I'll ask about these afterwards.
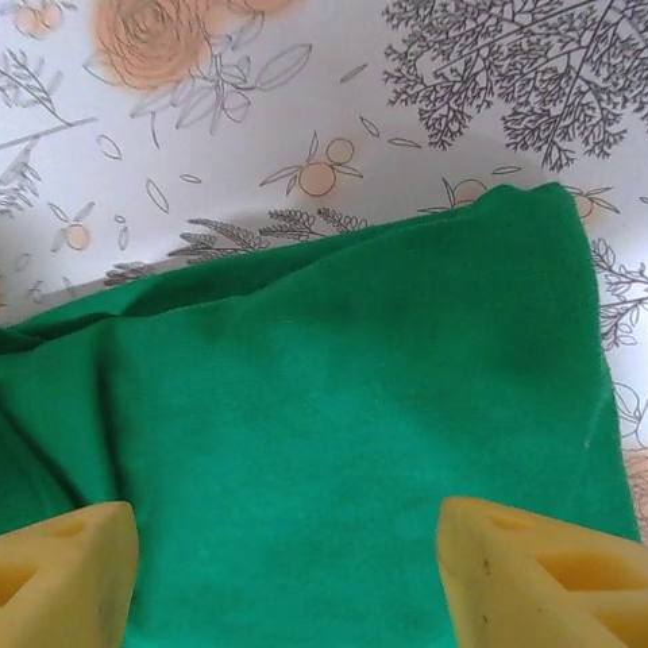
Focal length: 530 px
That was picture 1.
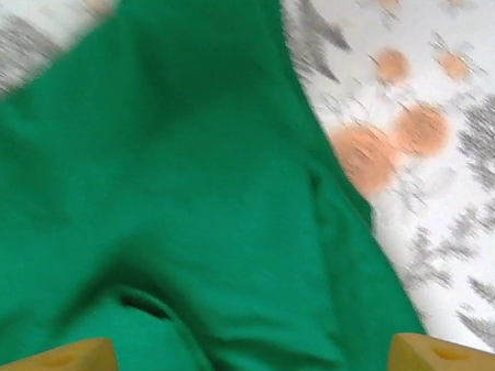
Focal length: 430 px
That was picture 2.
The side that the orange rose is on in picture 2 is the right.
